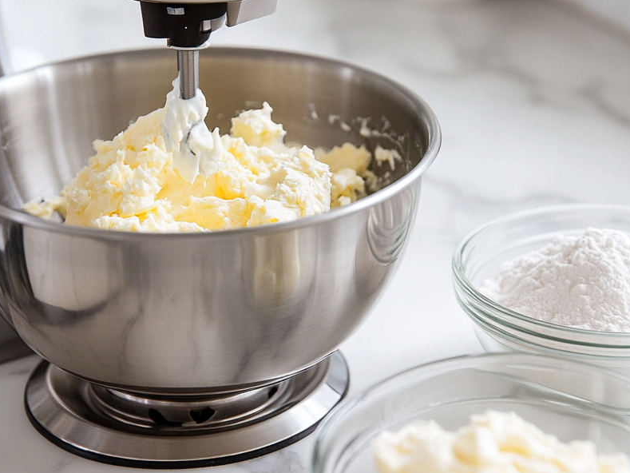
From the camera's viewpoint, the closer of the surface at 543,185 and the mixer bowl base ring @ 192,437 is the mixer bowl base ring @ 192,437.
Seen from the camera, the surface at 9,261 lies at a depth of 73.3 cm.
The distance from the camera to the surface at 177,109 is 80.0 cm.
